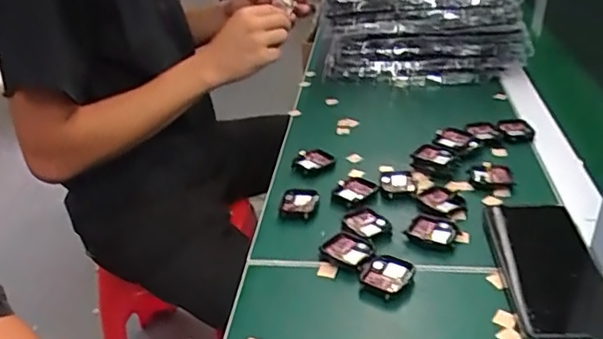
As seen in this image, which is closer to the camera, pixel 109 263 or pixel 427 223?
pixel 427 223

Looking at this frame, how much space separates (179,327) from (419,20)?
94.9 centimetres

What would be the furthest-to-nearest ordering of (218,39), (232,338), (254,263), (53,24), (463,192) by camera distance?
(218,39) > (53,24) > (463,192) > (254,263) > (232,338)

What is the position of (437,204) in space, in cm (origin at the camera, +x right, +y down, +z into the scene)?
(13.6, 3.5, 57.3)

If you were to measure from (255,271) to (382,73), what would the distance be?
1.559 feet

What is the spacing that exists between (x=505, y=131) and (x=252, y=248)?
1.171 feet

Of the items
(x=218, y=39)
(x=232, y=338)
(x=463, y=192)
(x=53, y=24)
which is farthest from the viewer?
(x=218, y=39)

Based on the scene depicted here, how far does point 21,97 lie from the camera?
702 millimetres

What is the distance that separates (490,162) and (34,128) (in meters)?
0.55

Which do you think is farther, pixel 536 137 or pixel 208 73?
pixel 208 73

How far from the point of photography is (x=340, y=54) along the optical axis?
0.89 meters

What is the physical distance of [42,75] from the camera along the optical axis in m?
0.69

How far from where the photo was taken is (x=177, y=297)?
86.8 centimetres

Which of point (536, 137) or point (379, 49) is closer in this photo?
point (536, 137)

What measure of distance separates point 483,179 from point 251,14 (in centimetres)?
38.6

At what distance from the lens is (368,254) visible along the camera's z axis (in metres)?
0.51

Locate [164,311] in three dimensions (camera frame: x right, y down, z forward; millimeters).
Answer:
(-342, 355, 1424)

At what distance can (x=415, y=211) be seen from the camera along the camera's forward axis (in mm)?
566

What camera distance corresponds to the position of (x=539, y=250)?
507mm

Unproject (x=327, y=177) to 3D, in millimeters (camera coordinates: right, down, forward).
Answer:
(29, 9, 634)

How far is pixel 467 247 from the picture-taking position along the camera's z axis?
0.52m

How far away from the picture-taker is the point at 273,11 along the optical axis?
831 mm

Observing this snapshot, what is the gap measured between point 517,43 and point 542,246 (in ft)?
1.41
